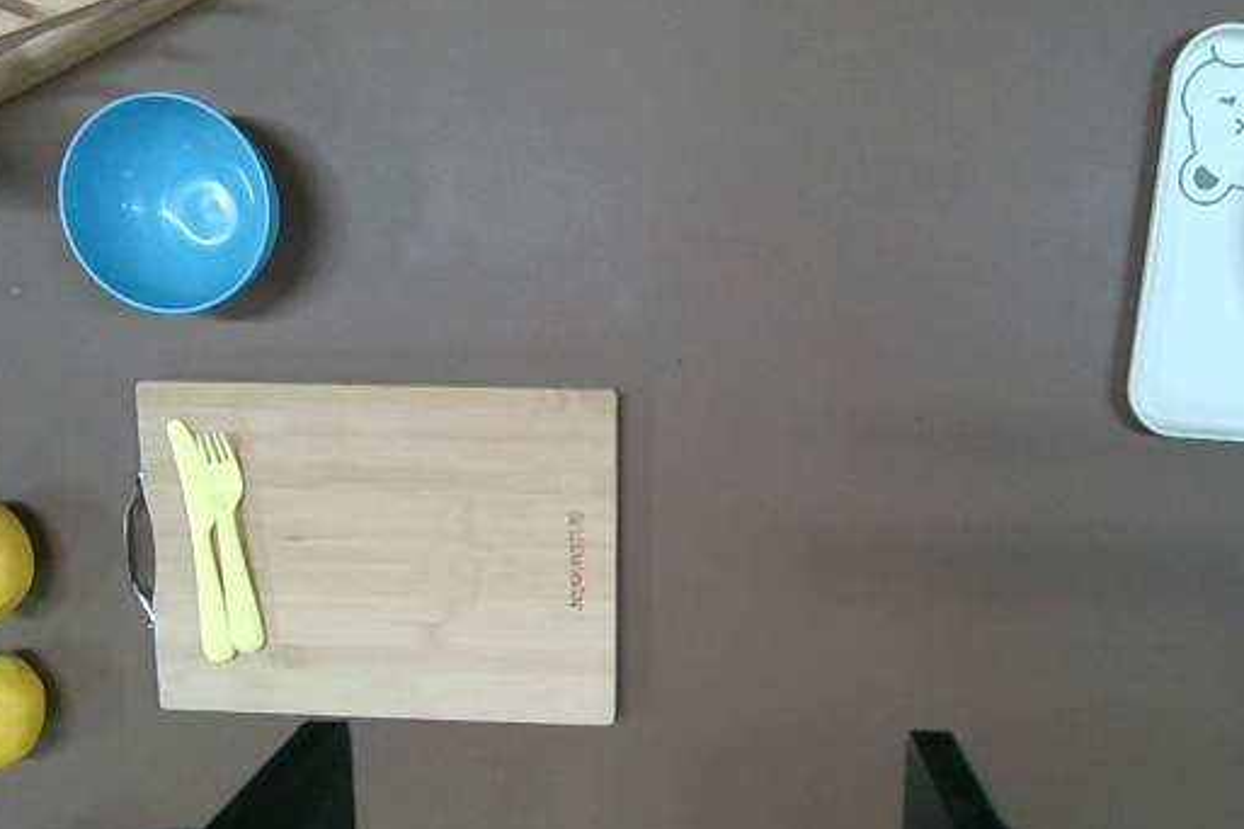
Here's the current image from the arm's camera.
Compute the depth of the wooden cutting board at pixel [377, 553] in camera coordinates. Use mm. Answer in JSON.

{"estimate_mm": 650}

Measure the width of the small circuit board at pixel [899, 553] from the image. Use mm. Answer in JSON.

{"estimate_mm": null}

